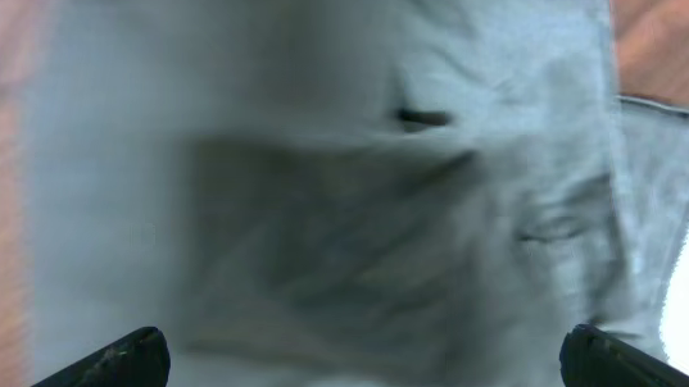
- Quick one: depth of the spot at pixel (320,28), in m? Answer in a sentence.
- It's roughly 0.214 m from the lens.
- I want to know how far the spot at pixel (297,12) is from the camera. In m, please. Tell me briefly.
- About 0.219 m from the camera.
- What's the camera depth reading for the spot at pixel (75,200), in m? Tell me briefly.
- Maybe 0.228 m.
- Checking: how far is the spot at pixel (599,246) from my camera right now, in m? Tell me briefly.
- Close to 0.167 m.
